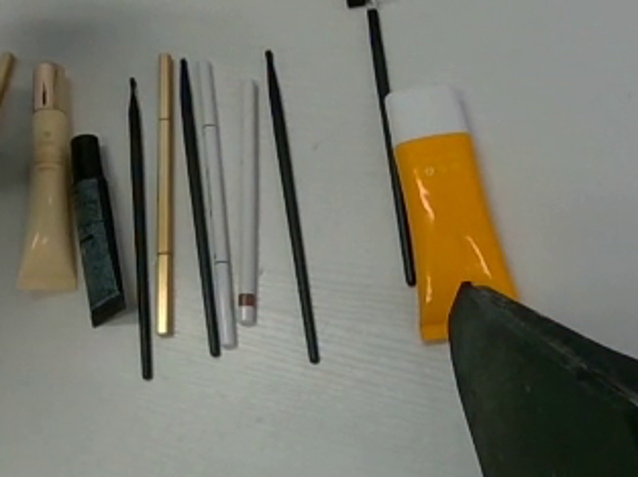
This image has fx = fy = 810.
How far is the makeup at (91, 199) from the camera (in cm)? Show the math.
True size ≈ 9.7 cm
Endpoints: (82, 135), (109, 319)
Size in the image = √((109 − 82)² + (319 − 135)²) = 186 px
Distance from the camera = focal length × true size ÷ size in the image = 810 × 9.7 ÷ 186 = 42.2 cm
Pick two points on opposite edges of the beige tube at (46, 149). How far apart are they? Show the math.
True size ≈ 12.4 cm
Endpoints: (46, 64), (46, 290)
Size in the image = 290 − 64 = 226 px
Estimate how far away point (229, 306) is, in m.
0.380
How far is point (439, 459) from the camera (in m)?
0.336
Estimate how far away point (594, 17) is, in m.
0.389
